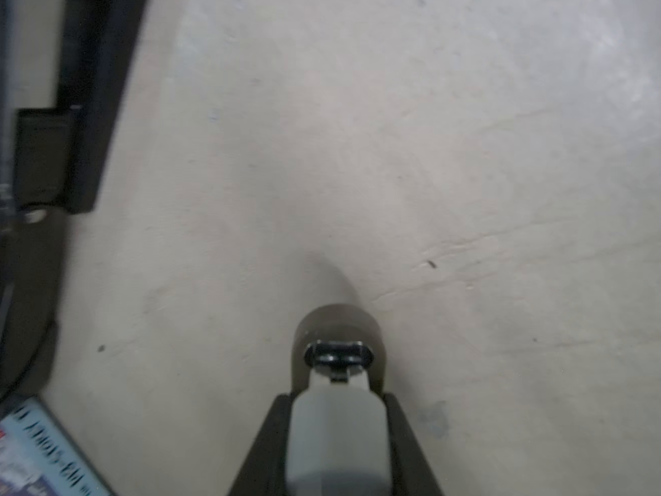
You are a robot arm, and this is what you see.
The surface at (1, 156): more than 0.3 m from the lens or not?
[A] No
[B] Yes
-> A
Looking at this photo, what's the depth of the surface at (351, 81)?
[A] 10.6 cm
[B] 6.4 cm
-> A
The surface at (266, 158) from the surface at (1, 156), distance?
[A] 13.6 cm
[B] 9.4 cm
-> B
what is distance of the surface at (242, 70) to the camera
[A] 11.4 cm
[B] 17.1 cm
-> A
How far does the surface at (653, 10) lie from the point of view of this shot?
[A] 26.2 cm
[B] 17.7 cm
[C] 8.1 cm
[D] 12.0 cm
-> C
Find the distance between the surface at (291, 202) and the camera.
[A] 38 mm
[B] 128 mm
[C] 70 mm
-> B
